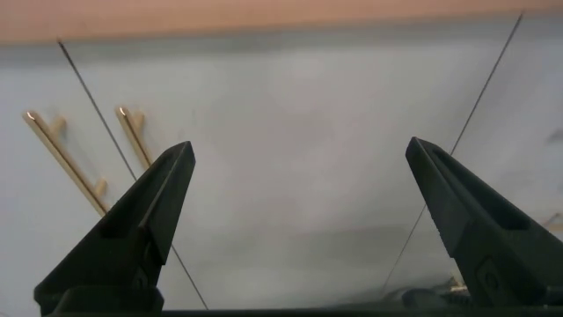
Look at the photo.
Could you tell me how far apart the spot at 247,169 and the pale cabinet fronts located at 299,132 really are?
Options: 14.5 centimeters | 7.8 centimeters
7.8 centimeters
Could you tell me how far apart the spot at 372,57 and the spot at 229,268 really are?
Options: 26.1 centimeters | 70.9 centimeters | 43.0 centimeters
43.0 centimeters
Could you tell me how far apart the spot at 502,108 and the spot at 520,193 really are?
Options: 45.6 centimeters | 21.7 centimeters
21.7 centimeters
